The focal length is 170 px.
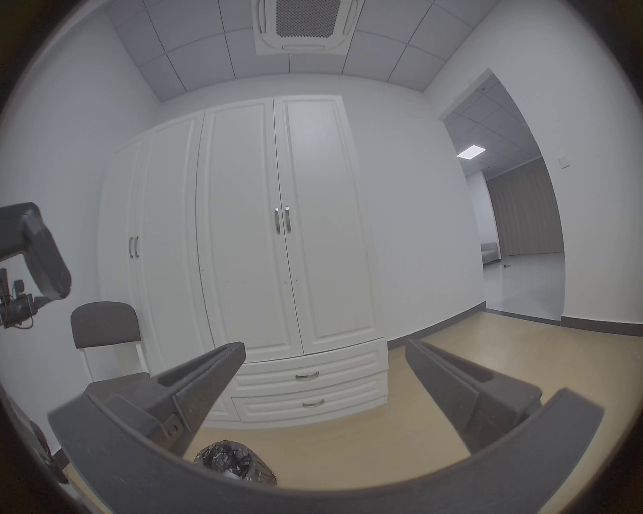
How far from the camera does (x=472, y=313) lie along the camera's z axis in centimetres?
153.4

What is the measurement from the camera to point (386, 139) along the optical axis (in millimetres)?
1421

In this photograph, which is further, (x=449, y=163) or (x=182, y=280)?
(x=449, y=163)

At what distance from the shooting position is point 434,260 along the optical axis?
1450 mm

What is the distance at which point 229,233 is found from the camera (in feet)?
2.263

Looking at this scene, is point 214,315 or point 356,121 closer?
point 214,315

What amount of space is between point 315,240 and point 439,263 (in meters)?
1.361

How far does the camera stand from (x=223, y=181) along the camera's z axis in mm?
691

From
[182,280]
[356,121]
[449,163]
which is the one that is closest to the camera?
[182,280]

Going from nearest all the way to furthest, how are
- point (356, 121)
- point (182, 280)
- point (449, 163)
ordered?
point (182, 280) → point (356, 121) → point (449, 163)

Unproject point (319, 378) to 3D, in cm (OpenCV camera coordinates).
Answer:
(-0.7, 55.7, 70.5)

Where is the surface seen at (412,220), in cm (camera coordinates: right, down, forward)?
(80.7, -32.8, 142.1)

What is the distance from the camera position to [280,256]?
71.9cm

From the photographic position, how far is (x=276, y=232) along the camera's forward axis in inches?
28.36

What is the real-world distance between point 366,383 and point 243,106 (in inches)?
62.95

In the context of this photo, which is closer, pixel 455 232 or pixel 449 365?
pixel 449 365

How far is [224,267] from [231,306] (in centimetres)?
16.6

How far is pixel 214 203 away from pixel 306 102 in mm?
733

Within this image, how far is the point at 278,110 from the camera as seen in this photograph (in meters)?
0.739

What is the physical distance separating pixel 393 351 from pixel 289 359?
1.034 metres

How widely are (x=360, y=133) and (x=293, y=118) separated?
0.915m

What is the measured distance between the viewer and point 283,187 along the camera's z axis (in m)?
0.730

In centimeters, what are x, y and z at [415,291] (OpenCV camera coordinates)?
(82.5, 30.1, 140.1)
